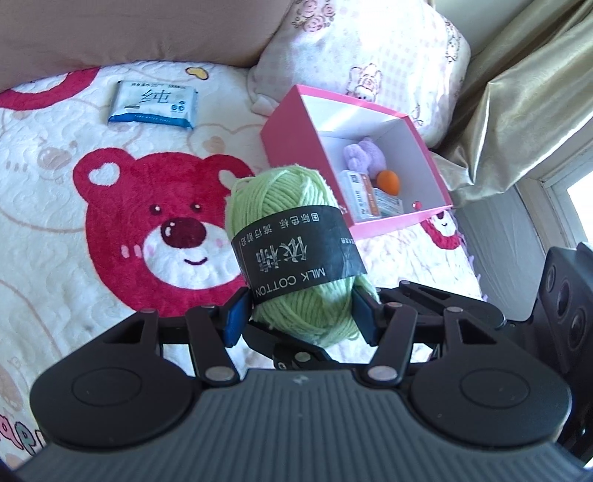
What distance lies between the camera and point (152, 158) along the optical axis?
0.296m

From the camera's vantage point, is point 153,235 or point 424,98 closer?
point 153,235

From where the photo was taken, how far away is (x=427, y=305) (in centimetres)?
16.2

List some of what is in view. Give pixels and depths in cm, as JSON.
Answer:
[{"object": "pink box", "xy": [297, 148], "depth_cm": 33.9}, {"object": "gold curtain", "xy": [519, 111], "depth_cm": 55.3}, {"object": "light green yarn ball", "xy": [293, 237], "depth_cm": 13.1}, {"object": "orange ball", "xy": [388, 181], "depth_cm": 47.7}, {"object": "pink floral pillow", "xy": [371, 48], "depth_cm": 43.4}, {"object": "bear-print bedspread", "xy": [111, 208], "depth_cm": 25.0}]

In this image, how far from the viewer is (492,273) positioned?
874mm

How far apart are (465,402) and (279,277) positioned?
96 mm

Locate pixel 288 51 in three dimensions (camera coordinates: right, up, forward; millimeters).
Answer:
(-17, 289, 387)

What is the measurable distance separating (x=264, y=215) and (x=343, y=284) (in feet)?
0.171

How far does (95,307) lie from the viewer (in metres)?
0.204

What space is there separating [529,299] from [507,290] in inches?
3.99

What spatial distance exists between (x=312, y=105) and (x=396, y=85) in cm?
27.3

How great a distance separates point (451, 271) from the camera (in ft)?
1.785

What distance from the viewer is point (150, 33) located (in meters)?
0.272

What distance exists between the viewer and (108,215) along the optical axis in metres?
0.245

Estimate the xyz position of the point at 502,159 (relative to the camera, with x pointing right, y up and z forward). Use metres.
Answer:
(0.603, 0.201, 0.640)

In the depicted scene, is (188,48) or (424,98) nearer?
(188,48)

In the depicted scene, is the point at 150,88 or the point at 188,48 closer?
the point at 150,88

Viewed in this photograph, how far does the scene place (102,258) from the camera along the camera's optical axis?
22.6cm
